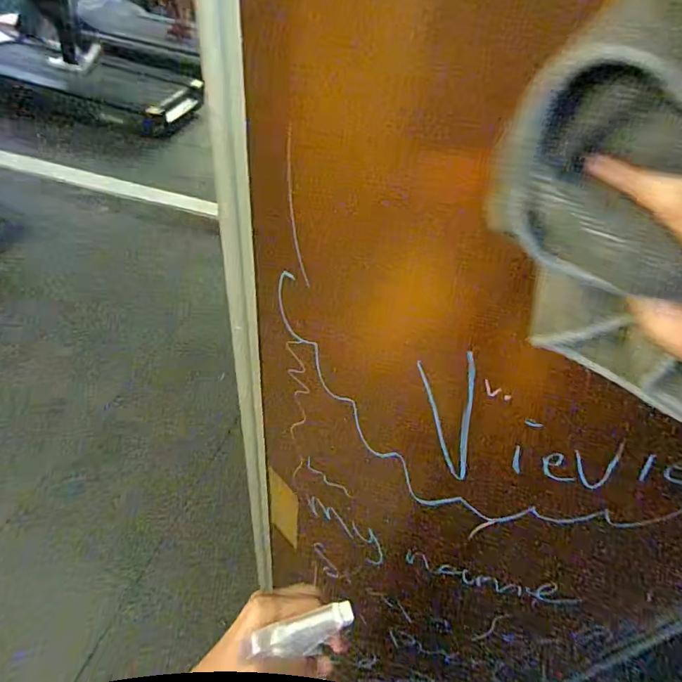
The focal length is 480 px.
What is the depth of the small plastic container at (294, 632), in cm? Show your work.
Edges: (248, 654), (354, 617)
True size ≈ 8.6 cm
Size in the image = sqrt((354 - 248)^2 + (654 - 617)^2) = 112 px
Depth = focal length * true size / size in the image = 480 * 8.6 / 112 = 36.9 cm
